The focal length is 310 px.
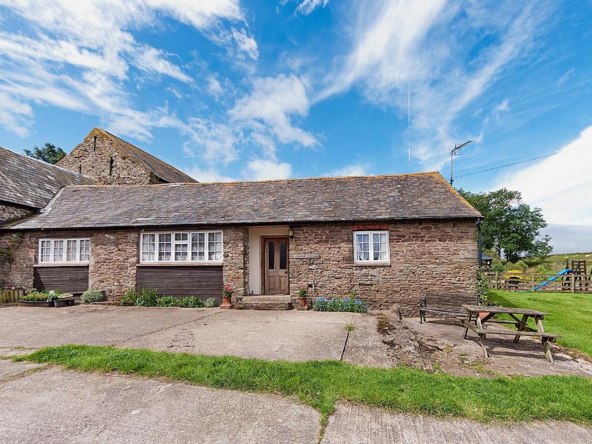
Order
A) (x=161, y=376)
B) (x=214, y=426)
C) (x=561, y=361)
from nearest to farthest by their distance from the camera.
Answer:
(x=214, y=426)
(x=161, y=376)
(x=561, y=361)

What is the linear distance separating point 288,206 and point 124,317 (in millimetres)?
7037

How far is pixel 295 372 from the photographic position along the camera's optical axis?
463 cm

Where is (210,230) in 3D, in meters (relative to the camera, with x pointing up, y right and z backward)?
(-0.34, -3.45, -12.43)

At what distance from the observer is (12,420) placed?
3.46 m

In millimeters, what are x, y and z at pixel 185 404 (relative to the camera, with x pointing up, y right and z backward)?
(-2246, -1364, -3812)

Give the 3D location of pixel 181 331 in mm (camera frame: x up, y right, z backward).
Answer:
(-2707, -2835, -7648)

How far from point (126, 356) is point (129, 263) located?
8.24 meters

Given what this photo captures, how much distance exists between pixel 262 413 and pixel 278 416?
0.67 ft

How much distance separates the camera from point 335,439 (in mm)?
3125

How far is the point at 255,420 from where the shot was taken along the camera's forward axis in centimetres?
344

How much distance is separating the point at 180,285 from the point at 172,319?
3294mm

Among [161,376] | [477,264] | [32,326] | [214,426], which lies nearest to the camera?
[214,426]

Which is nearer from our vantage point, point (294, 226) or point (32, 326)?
point (32, 326)

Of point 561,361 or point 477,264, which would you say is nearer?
point 561,361

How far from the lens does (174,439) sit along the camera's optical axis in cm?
312

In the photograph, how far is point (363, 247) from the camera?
11414mm

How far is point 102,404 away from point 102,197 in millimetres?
14175

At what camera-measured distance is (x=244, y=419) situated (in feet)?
11.4

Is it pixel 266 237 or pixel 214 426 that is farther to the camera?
pixel 266 237

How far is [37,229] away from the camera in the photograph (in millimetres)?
12766

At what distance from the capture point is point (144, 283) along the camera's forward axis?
12.5 metres

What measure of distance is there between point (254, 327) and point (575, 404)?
632 centimetres
